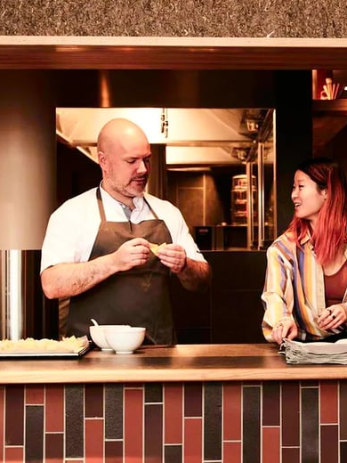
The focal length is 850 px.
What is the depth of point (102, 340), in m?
2.754
